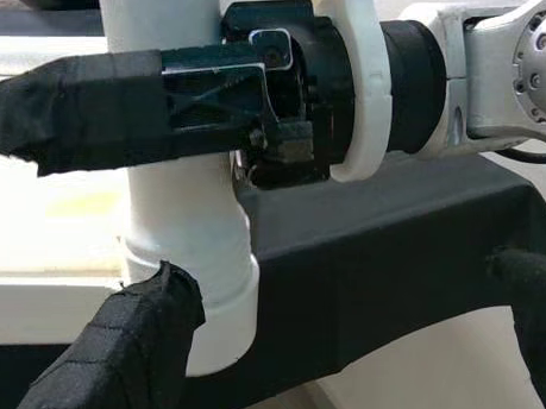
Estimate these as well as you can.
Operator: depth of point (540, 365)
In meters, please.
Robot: About 0.082 m
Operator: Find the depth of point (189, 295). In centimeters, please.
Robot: About 10.2 cm
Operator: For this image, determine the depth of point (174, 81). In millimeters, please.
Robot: About 111 mm
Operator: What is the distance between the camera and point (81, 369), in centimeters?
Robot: About 6.9 cm
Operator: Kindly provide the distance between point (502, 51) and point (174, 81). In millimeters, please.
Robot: About 114 mm
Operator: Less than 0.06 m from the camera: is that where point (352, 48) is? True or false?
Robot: False
